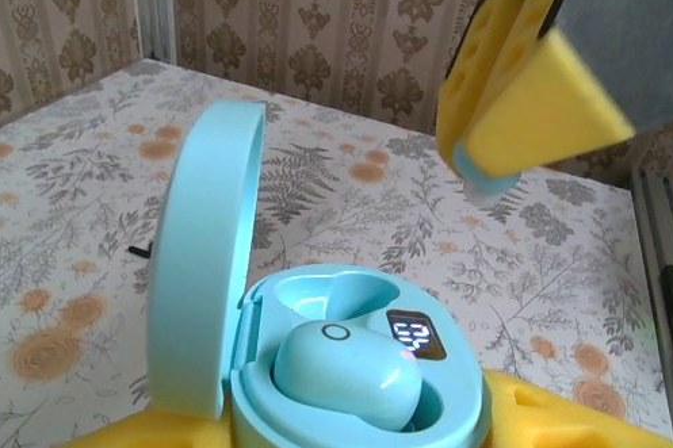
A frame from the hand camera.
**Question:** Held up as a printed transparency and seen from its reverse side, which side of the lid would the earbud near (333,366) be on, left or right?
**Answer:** left

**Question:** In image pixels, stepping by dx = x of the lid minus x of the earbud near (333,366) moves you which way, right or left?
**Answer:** left

